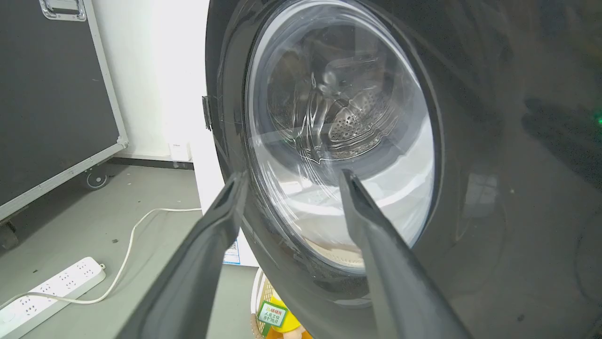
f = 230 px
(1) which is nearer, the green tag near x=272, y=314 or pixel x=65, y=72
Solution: green tag near x=272, y=314
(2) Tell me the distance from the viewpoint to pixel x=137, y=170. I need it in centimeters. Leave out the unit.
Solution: 115.4
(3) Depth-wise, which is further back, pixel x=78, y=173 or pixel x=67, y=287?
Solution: pixel x=78, y=173
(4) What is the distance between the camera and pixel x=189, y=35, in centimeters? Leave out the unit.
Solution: 38.4
